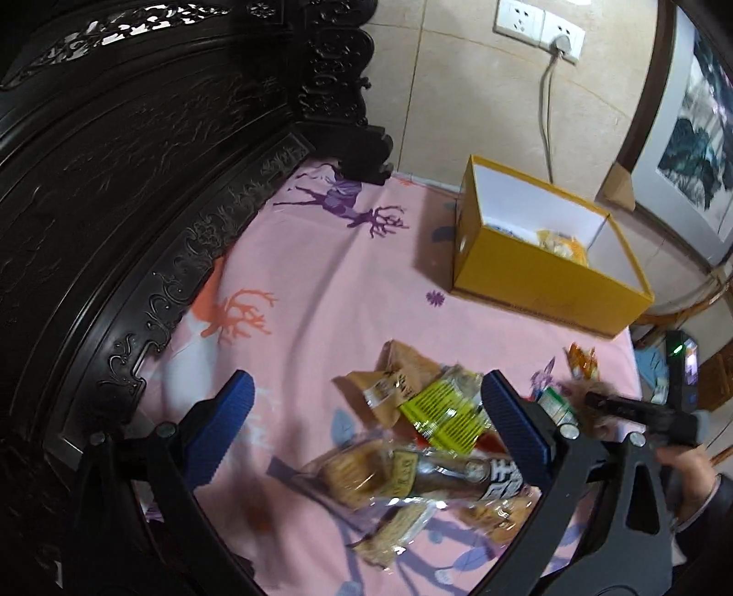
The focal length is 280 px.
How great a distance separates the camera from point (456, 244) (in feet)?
1.334

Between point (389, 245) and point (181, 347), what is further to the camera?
point (389, 245)

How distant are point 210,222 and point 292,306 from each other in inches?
5.96

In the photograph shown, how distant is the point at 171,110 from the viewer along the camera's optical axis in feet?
0.644

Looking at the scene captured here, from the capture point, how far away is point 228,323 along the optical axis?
295mm

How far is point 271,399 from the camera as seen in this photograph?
26.4cm

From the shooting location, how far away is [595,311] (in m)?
0.312

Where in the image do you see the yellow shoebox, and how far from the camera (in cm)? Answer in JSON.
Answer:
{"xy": [541, 271], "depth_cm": 29.8}

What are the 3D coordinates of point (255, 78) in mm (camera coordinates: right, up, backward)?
(-165, 319, -307)

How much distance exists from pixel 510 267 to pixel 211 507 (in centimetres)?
42.4

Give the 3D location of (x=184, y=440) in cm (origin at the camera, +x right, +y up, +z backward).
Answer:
(-5.5, -4.5, -6.3)

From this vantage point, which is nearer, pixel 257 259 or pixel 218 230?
pixel 218 230

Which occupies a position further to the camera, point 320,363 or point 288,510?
point 320,363

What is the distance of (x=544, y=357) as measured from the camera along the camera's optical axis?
1.079 ft

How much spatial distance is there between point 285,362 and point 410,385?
13.8 cm

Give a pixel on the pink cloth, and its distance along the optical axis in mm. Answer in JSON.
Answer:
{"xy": [320, 275], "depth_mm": 379}

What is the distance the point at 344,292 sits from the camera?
0.364 metres

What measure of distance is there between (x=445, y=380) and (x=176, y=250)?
1.055 feet

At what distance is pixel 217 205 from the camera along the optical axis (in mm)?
316
